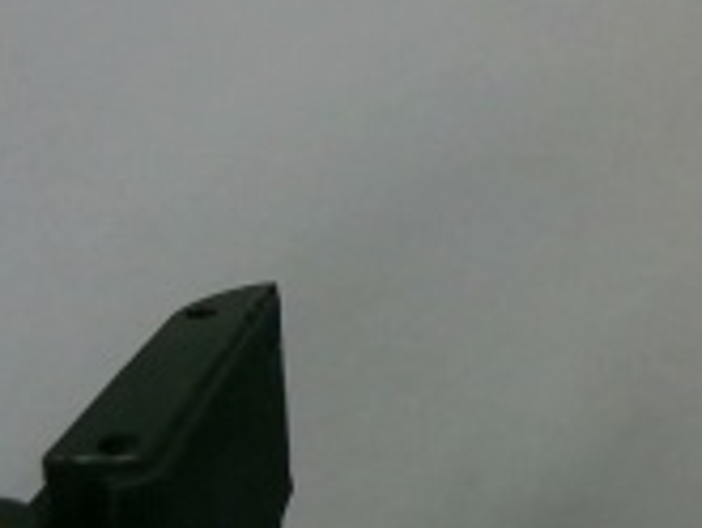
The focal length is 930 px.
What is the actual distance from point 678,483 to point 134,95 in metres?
0.148

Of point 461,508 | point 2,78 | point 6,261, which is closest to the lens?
point 461,508

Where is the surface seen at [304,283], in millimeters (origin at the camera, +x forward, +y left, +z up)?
(188, 9, -4)

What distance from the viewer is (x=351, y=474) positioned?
165 mm

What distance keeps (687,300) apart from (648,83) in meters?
0.055

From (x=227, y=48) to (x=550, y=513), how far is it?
13.3 cm

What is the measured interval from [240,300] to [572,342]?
89 millimetres

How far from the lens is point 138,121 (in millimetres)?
218

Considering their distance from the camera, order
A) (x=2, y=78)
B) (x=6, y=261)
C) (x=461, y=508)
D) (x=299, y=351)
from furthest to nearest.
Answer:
(x=2, y=78), (x=6, y=261), (x=299, y=351), (x=461, y=508)

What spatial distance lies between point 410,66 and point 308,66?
2.4 centimetres

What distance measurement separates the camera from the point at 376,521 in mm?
160

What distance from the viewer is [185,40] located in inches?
9.01

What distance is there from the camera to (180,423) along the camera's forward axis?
0.252 ft

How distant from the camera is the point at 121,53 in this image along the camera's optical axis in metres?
0.230

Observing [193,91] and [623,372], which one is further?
[193,91]

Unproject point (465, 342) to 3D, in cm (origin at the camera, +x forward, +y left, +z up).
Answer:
(17.4, -2.2, -1.5)

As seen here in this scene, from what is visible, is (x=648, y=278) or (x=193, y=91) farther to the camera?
(x=193, y=91)

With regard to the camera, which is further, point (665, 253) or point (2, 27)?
point (2, 27)

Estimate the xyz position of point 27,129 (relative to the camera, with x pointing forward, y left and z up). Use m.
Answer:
(0.223, 0.072, 0.030)

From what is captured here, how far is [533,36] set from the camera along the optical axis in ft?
0.693

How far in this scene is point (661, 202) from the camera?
0.182 metres

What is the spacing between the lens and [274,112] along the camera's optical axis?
213 millimetres

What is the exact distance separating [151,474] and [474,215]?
0.127m
